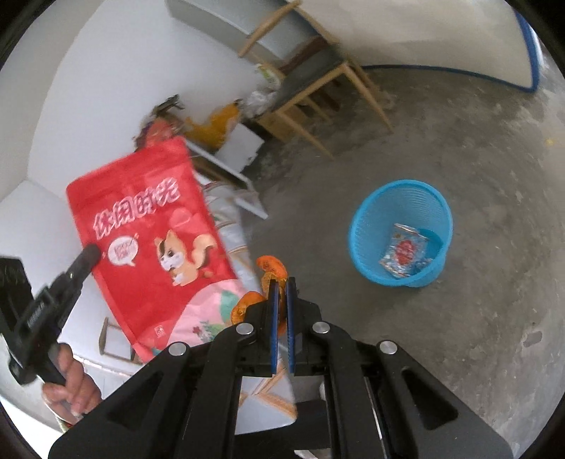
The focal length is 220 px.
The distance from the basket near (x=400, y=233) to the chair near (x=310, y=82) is 24.6 inches.
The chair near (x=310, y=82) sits 26.5 inches from the camera.
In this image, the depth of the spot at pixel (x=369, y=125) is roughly 36.4 inches.
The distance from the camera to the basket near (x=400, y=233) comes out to 22.4 inches.
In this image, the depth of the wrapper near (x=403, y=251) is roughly 21.6 inches.
